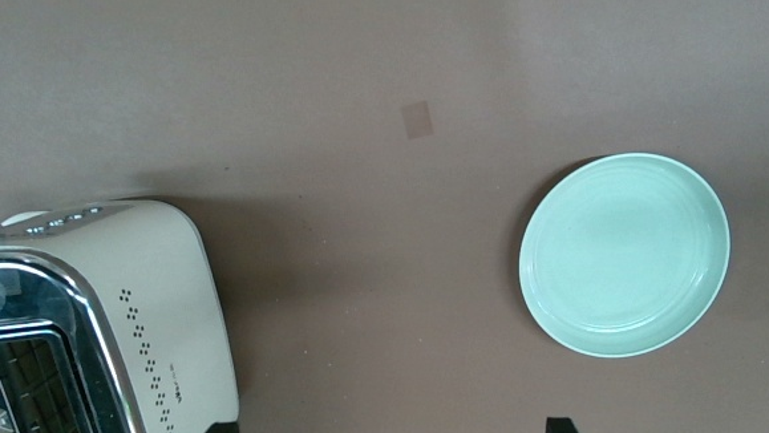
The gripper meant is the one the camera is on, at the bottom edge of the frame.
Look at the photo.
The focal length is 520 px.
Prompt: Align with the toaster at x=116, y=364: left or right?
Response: left

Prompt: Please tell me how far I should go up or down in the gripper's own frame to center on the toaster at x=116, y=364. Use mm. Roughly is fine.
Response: down 31

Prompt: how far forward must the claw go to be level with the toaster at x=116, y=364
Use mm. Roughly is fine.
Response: 152

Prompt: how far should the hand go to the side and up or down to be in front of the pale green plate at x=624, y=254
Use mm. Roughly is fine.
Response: right 197 and up 16

